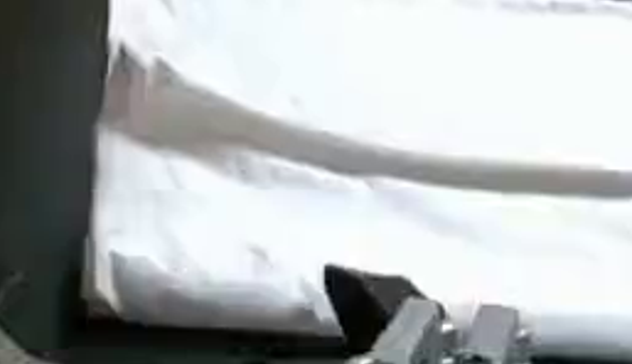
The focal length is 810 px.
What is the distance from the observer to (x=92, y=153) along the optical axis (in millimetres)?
309

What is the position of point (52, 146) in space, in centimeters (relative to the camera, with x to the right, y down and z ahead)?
(-10.4, -1.3, 30.9)

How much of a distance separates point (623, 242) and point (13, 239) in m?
0.216

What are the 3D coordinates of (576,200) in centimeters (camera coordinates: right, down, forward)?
(9.9, 0.6, 34.9)

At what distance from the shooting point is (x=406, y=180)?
33.2 centimetres

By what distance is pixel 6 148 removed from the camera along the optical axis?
300 millimetres

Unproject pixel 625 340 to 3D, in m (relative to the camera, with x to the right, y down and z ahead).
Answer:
(0.088, 0.045, 0.269)

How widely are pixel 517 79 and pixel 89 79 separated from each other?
21.1 cm

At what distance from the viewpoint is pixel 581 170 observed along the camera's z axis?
0.352 metres

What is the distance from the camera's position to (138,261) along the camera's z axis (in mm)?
237

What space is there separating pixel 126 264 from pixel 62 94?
0.445 feet

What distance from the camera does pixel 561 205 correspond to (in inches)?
13.41

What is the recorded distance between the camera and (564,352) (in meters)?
0.264

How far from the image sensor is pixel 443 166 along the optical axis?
0.335 m

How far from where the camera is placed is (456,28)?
1.562 ft
